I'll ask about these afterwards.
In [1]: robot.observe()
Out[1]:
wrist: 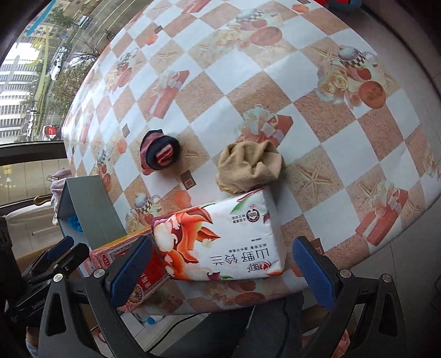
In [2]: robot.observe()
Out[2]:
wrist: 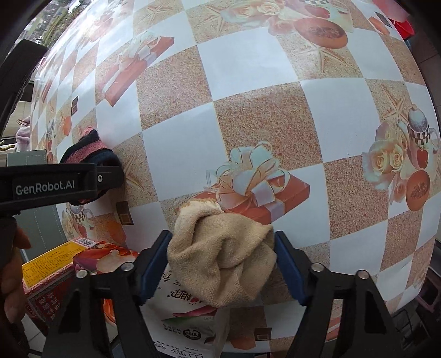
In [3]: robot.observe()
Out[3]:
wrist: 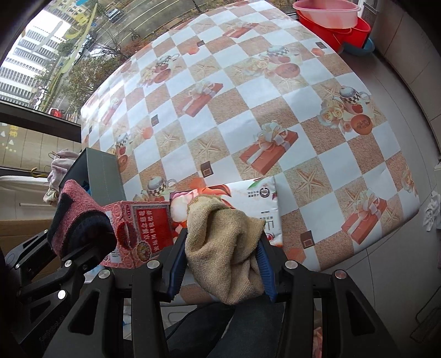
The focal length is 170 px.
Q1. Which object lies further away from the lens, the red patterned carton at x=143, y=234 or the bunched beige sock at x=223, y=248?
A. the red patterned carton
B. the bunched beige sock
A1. A

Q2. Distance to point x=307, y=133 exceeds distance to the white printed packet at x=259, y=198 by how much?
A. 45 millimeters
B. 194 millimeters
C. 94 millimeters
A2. A

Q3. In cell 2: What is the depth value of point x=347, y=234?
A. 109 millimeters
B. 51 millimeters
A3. A

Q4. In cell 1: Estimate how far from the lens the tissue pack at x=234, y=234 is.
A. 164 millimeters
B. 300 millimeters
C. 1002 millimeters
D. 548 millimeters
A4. A

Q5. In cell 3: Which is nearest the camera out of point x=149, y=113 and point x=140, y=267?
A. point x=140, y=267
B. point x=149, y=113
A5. A

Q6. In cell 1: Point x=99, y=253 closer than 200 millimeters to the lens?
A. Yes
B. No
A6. A

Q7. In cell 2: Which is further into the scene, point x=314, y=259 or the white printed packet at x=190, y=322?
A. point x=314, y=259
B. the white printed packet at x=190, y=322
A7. A

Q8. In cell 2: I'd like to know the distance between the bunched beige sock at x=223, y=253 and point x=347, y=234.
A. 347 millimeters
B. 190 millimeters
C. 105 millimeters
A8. C

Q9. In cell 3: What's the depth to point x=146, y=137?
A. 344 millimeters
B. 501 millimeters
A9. A

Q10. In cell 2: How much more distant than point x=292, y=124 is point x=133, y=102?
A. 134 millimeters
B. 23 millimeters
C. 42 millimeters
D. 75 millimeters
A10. B

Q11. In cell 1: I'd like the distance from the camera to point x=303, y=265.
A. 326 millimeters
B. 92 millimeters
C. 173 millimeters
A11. B

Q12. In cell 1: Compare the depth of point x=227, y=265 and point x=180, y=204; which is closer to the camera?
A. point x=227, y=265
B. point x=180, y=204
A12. A

